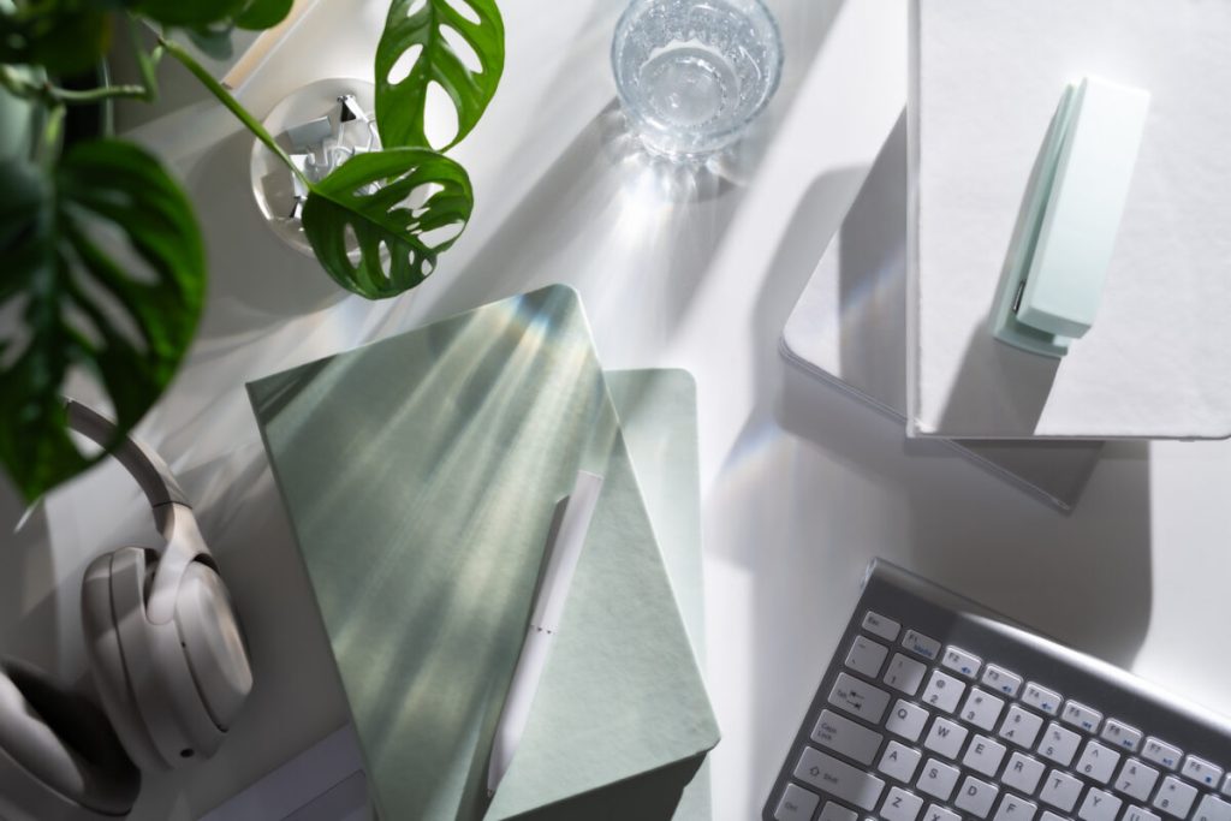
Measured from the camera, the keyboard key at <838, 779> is 73.3 centimeters away.
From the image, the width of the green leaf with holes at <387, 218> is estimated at 6.4 centimeters.
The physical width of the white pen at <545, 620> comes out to 1.2 centimeters.
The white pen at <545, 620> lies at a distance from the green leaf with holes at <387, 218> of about 18.3 centimeters.
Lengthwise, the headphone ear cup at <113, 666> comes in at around 8.5 centimeters.
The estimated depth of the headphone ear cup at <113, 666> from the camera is 66.4 centimeters.
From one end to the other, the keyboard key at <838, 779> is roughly 3.9 centimeters.
